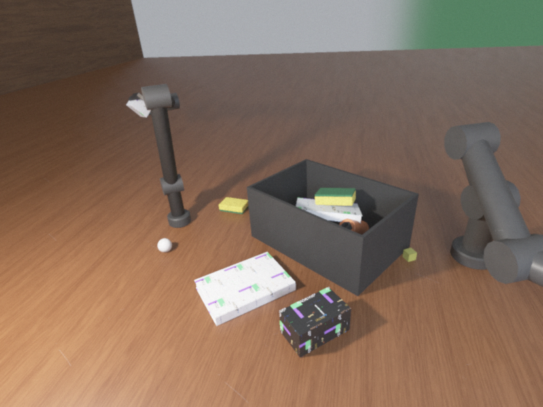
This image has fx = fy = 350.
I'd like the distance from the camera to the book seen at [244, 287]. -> 84.3 cm
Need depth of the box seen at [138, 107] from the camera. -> 142.9 cm
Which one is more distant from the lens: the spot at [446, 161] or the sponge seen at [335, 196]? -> the spot at [446, 161]
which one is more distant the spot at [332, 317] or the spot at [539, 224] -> the spot at [539, 224]
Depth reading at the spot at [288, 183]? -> 110.5 cm
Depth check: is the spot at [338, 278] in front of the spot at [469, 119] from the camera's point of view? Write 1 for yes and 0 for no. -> 1
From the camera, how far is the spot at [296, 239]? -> 91.7 cm
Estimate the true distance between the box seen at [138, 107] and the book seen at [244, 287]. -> 96.3 cm
